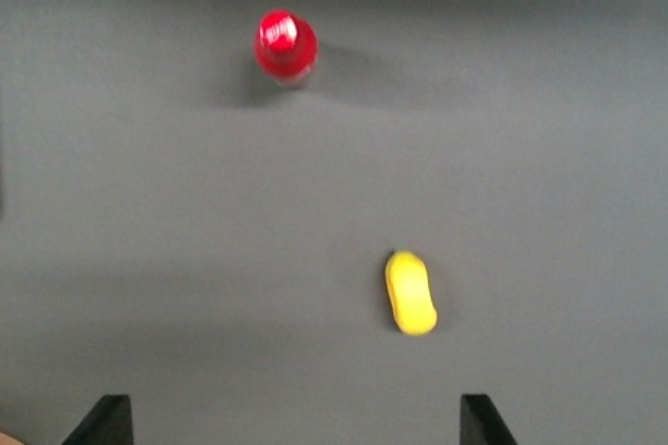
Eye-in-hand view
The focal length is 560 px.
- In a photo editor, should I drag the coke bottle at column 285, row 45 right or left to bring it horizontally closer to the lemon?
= right
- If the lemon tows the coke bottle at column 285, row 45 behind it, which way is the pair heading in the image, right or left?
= right
